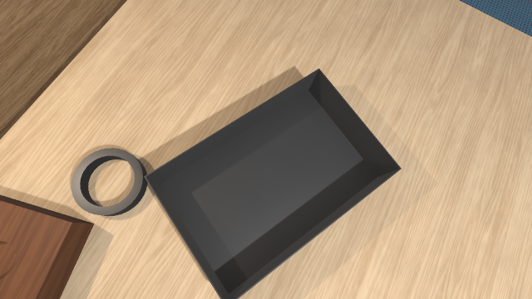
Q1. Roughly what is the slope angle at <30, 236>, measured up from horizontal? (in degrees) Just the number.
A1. 0

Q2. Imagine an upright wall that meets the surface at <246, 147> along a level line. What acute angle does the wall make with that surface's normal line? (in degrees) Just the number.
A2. 0

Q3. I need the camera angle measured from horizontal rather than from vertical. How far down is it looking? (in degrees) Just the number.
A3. 73

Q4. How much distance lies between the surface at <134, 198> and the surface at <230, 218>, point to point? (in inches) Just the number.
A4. 5.7

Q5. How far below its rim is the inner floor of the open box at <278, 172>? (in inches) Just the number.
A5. 2.7

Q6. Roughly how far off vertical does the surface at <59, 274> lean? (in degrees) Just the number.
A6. 0

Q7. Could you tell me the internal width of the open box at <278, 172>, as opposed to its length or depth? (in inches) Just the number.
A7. 7.6

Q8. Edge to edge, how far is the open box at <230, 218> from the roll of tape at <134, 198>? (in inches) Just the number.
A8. 0.6

